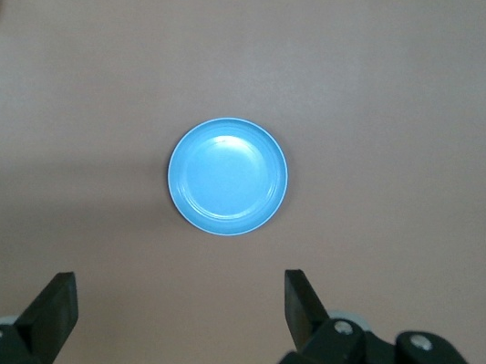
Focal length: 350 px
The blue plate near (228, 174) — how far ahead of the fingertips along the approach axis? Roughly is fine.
44 cm ahead.

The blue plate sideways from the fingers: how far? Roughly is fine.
It's 5 cm right.

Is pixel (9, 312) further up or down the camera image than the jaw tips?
Pixel (9, 312) is further down in the camera image.

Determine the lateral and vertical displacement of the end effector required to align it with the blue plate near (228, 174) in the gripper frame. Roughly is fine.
Go 5 cm right and 4 cm down.

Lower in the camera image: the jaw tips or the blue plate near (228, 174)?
The jaw tips are lower in the camera image.

